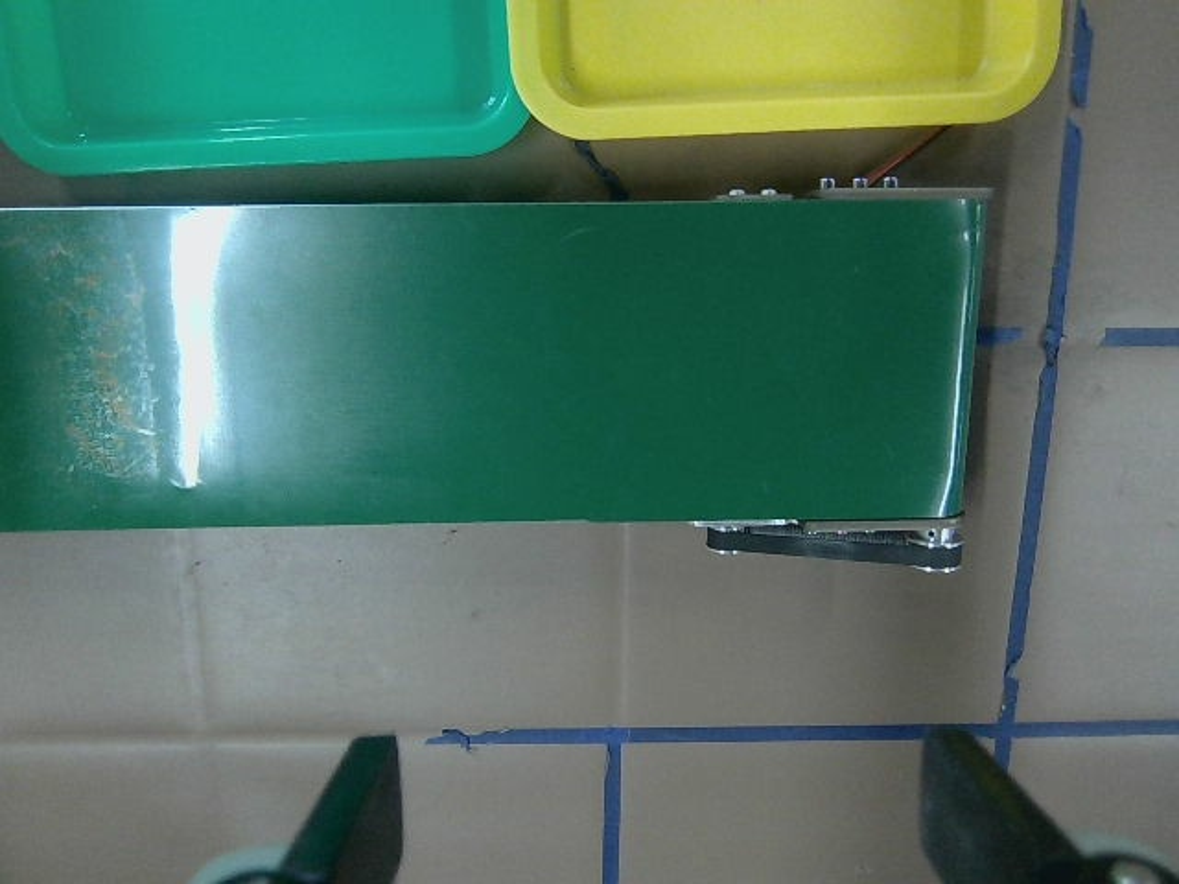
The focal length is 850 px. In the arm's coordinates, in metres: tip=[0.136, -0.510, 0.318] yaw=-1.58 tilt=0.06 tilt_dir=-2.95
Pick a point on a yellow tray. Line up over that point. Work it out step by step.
Yellow tray: at (608, 69)
Going straight down, the gripper lands at: (614, 485)
Error right in the picture ≈ 0.001 m
Error up in the picture ≈ 0.202 m
Picture right, in the arm's axes = (cos(yaw), sin(yaw)) = (cos(-1.58), sin(-1.58)) = (-0.009, -1.000)
Picture up, in the arm's axes = (-sin(yaw), cos(yaw)) = (1.000, -0.009)
Move = error right * picture right + error up * picture up = 0.001 * (-0.009, -1.000) + 0.202 * (1.000, -0.009) = (0.202, -0.003) m
Target = tip + move = (0.136, -0.510) + (0.202, -0.003) = (0.338, -0.513) m
Length of the move = sqrt(0.202^2 + (-0.003)^2) = 0.202 m
Lined up before moving (within 0.02 m)? 0.202 >= 0.02, so no
